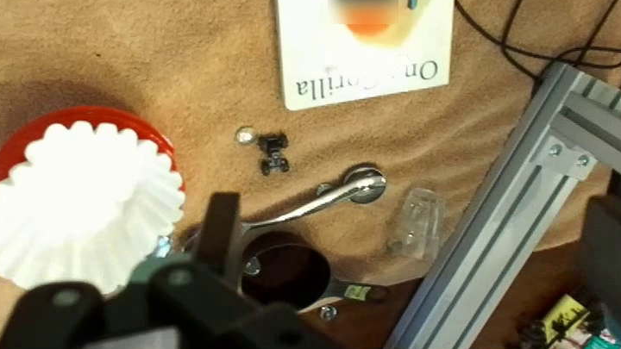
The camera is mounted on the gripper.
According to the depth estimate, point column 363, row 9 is fifty-four centimetres from the camera.
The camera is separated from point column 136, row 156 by forty-eight centimetres.
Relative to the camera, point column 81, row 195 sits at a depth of fifty-two centimetres.
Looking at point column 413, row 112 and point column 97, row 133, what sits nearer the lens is point column 97, row 133.
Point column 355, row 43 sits fifty-five centimetres from the camera.
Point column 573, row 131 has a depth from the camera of sixty centimetres.
